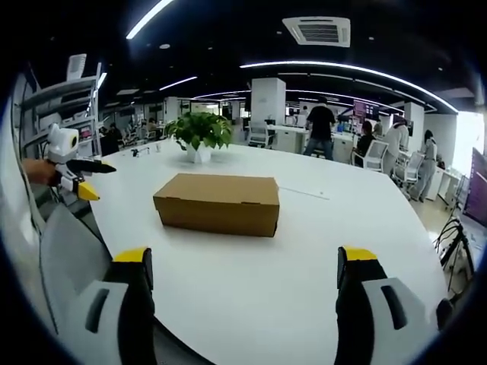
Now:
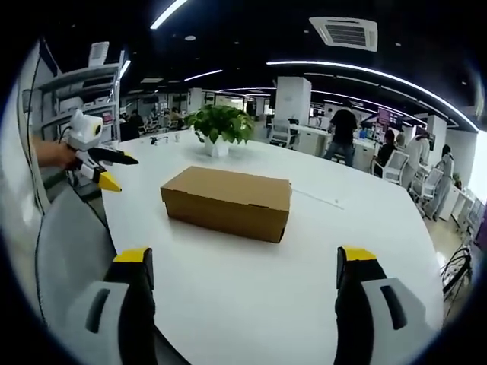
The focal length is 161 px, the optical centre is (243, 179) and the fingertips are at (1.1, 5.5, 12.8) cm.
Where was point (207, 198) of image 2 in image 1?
[200, 202]
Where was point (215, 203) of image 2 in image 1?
[209, 205]
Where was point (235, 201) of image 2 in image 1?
[228, 201]
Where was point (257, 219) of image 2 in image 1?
[250, 216]
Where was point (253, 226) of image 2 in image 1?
[246, 223]
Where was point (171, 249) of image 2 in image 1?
[169, 255]
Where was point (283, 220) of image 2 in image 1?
[275, 214]
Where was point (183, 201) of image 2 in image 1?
[177, 208]
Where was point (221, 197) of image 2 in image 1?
[213, 199]
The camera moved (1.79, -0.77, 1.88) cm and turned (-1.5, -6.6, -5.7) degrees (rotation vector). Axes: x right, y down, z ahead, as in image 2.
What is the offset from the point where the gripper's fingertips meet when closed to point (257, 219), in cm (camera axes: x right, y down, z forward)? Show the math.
In image 1: (250, 216)
Lens distortion: small
Without the rotation = (250, 216) rotated by (1.5, 6.6, 5.7) degrees = (265, 213)
Parallax in x = 265 - 257 = 8 px, too small to triangulate
Depth by eye ≈ 32.0 cm
Right of the camera ≈ 2.8 cm
Down from the camera ≈ 8.1 cm
From the fingertips = (right, down, depth) - fingertips = (2.8, 8.1, 32.0) - (1.1, 5.5, 12.8) = (1.7, 2.6, 19.2) cm
Would the fingertips close on that exact spot? no
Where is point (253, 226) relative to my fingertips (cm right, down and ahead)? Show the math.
In image 1: (246, 223)
Lens distortion: small
Without the rotation = (246, 223) rotated by (1.5, 6.6, 5.7) degrees = (260, 220)
Parallax in x = 260 - 253 = 7 px, too small to triangulate
Depth by eye ≈ 33.1 cm
Right of the camera ≈ 1.9 cm
Down from the camera ≈ 9.9 cm
From the fingertips = (right, down, depth) - fingertips = (1.9, 9.9, 33.1) - (1.1, 5.5, 12.8) = (0.8, 4.4, 20.3) cm
Would the fingertips close on that exact spot? no
